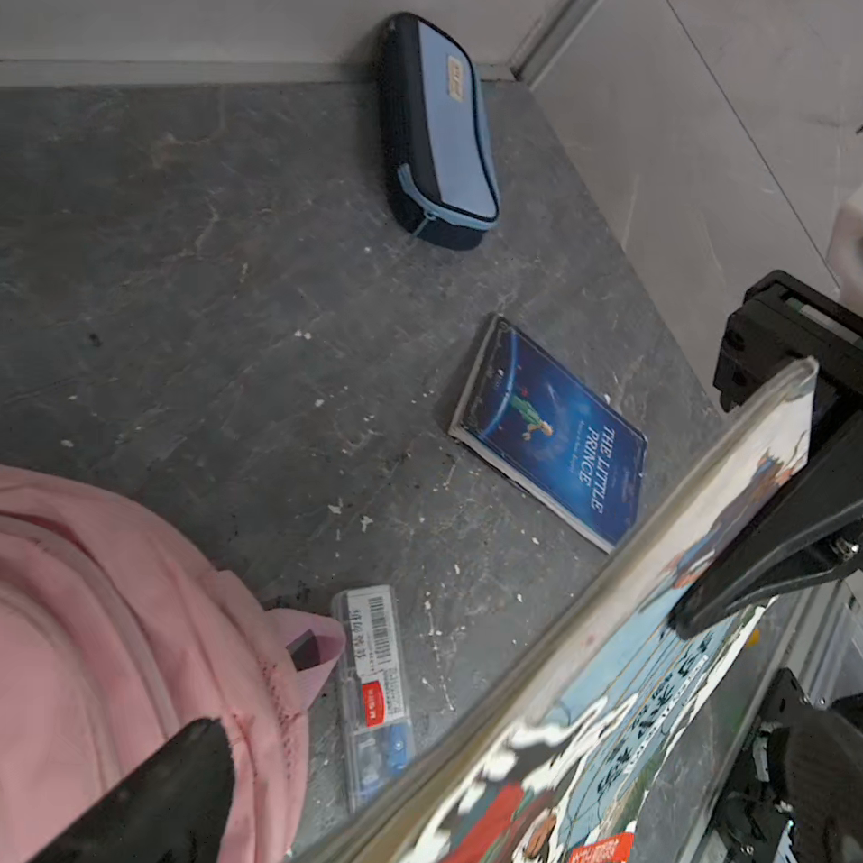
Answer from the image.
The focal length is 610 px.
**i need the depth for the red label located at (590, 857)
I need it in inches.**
roughly 9.6 in

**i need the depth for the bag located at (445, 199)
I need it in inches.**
roughly 21.5 in

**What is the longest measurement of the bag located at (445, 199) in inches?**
roughly 9.3 in

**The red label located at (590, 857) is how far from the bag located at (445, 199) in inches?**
roughly 18.5 in

